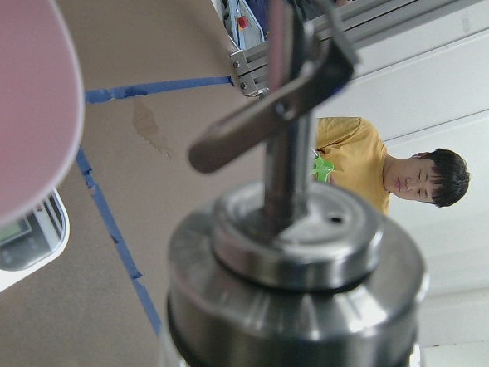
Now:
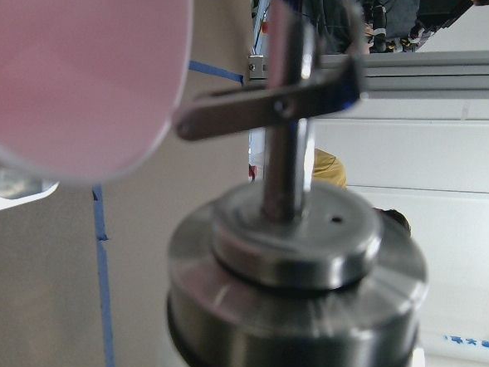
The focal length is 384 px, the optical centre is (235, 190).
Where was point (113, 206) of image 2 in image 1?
[137, 243]
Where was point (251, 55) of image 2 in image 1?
[233, 53]
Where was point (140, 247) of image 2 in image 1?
hidden
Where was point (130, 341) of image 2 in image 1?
hidden
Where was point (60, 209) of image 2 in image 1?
[83, 263]
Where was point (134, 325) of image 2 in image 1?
hidden
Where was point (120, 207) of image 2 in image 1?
[145, 241]
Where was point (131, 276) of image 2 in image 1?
hidden
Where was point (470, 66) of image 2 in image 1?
out of view
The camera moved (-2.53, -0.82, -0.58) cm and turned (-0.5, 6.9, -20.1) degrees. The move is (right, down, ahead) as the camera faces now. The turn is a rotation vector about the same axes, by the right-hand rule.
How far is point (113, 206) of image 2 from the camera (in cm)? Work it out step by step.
In image 1: (137, 243)
Lens distortion: small
With the camera's turn undone = (137, 243) rotated by (0.5, -6.9, 20.1) degrees = (75, 195)
Parallax in x = 75 − 113 = -38 px
Pixels from centre = 75 − 235 = -160 px
Depth = (focal length × move right − pixels from centre × move ahead) / parallax = (384 × (-2.53) − (-160) × (-0.58)) / (-38) = (-971.52 − 92.8) / (-38) = -1064.32 / (-38) = 28.0 cm
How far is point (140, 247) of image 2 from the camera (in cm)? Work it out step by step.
In image 1: hidden, so can't triangulate
Depth ≈ 31.9 cm
